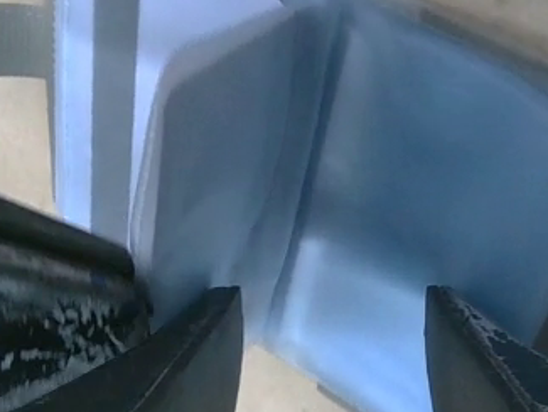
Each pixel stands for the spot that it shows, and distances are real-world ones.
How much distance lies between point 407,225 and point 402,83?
30mm

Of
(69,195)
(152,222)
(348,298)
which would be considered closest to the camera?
(152,222)

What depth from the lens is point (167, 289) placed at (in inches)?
5.01

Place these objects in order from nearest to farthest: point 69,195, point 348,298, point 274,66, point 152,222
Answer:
point 152,222 < point 274,66 < point 348,298 < point 69,195

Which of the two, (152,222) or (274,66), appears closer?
(152,222)

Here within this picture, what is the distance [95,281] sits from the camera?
0.370ft

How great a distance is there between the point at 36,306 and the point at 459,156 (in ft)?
0.26

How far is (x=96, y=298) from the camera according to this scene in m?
0.11

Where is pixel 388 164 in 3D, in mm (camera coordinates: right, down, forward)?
(24, -8, 148)

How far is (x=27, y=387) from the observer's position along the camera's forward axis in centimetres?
11.1

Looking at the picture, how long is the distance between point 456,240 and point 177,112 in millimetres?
63

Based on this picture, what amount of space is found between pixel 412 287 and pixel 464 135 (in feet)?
0.13

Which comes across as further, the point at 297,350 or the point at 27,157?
the point at 27,157

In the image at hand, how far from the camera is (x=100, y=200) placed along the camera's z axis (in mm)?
208

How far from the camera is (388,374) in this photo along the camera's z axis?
0.17 metres

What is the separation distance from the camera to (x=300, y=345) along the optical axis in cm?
18.8

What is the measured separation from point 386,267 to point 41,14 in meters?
0.12

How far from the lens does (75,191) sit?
0.705 feet

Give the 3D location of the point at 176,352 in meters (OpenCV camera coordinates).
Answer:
(-0.013, 0.020, 0.104)

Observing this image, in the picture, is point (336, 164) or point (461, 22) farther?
point (336, 164)

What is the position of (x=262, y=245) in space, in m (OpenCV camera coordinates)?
(-0.002, 0.009, 0.165)

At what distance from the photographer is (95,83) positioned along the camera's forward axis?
193 millimetres
